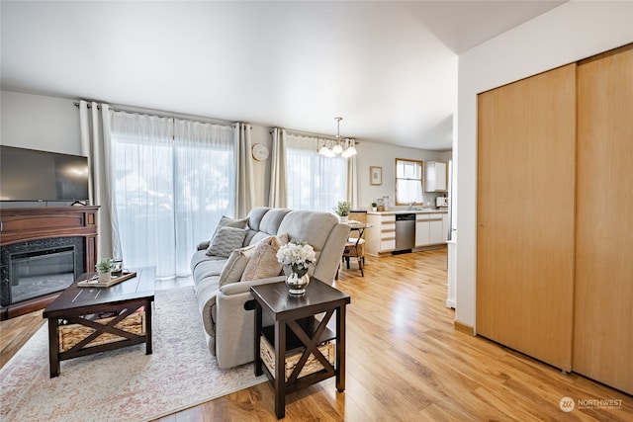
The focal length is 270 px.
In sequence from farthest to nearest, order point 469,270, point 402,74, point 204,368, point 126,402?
point 402,74 > point 469,270 > point 204,368 > point 126,402

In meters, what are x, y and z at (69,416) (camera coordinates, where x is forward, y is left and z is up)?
(1.46, 1.33, -1.11)

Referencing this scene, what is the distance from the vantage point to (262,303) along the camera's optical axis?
1.57 m

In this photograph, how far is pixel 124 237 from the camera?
385 cm

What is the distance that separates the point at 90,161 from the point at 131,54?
191 cm

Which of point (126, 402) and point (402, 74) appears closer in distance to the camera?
point (126, 402)

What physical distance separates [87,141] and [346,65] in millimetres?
3427

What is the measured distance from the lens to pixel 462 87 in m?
2.41

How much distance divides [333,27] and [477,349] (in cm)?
274

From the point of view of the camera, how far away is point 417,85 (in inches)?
124

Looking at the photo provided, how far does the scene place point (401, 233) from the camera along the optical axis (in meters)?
5.95

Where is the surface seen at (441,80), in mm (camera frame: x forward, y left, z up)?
(3027, -1396, 1457)

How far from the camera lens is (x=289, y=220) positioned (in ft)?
8.69

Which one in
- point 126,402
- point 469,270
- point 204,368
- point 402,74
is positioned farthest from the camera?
point 402,74

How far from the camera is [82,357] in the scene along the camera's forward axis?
2014 mm

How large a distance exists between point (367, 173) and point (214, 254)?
4.05 meters

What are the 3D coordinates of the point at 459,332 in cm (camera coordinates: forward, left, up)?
(242, -128, -109)

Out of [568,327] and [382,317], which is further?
[382,317]

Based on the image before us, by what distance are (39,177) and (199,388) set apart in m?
3.12

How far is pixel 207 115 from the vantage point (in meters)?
4.24

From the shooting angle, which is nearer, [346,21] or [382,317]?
[346,21]

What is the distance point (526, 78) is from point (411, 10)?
982mm

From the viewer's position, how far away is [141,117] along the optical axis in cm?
391
